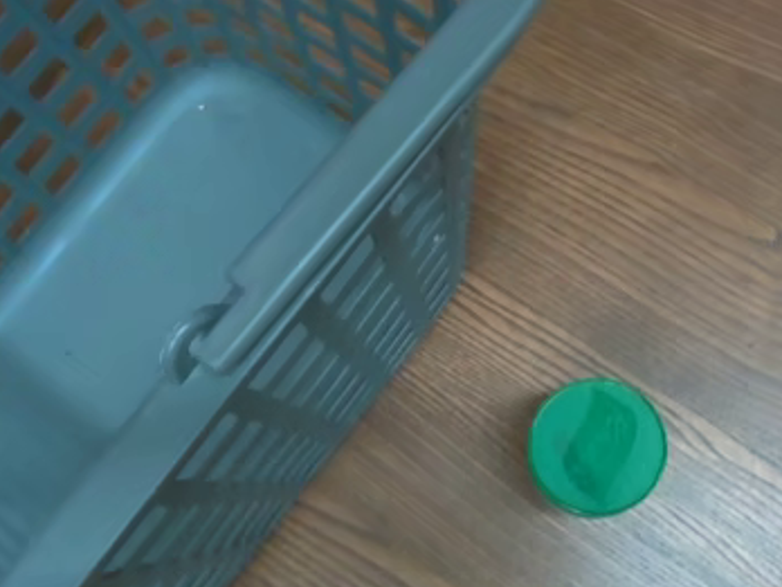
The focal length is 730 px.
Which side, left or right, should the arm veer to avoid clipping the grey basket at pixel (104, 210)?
Right.
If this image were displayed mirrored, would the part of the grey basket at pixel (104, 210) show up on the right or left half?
Right.
